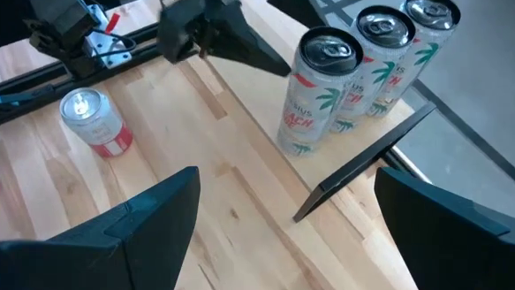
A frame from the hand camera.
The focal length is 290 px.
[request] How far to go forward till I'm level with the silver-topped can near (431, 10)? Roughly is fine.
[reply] I'd say 21 centimetres.
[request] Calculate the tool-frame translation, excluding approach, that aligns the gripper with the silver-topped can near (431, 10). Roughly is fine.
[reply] You'd move 15 centimetres right and 7 centimetres up.
